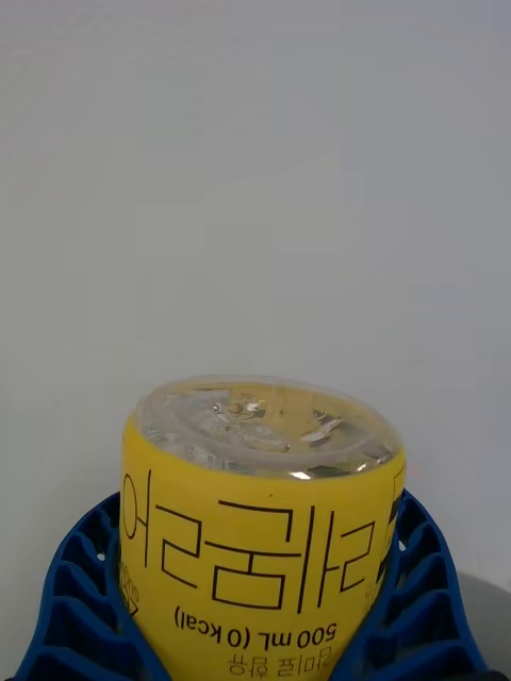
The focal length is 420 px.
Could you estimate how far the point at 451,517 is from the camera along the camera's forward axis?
0.38 metres

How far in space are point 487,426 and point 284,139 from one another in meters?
0.31

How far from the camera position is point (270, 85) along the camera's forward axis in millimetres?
208

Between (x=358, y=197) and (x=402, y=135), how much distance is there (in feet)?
0.16

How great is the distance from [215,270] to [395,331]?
0.484ft

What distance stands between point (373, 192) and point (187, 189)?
0.392 feet

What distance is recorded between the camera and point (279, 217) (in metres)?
0.23

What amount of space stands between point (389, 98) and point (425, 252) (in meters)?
0.10

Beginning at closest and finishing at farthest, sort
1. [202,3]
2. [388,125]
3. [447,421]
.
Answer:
[202,3], [388,125], [447,421]

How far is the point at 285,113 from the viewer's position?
8.44 inches

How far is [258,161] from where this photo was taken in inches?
8.36

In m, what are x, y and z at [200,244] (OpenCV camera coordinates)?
(-0.027, -0.050, 0.212)

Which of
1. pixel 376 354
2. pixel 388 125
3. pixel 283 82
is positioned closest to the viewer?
pixel 283 82

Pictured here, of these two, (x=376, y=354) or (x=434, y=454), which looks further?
(x=434, y=454)

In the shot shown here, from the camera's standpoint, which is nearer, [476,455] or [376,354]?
[376,354]

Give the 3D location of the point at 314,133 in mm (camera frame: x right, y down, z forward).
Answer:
(33, -114, 226)

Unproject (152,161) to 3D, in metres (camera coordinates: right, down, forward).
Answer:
(-0.047, -0.085, 0.195)

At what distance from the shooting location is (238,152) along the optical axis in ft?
0.68

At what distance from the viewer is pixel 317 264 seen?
0.25m

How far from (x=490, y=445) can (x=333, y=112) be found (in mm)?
319

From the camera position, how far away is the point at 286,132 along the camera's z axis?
0.22 meters

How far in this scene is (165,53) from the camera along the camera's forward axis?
18.5cm

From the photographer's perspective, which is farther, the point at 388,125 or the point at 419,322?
the point at 419,322
